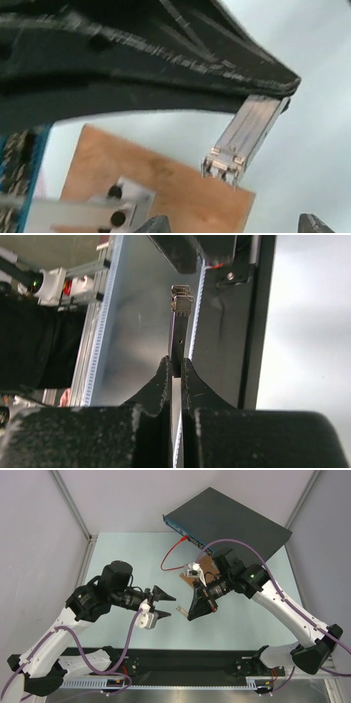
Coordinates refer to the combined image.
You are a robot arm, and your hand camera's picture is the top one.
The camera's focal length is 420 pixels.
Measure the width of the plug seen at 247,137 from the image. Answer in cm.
About 1.5 cm, judging by the image.
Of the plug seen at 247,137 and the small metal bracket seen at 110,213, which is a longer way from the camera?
The small metal bracket, by depth.
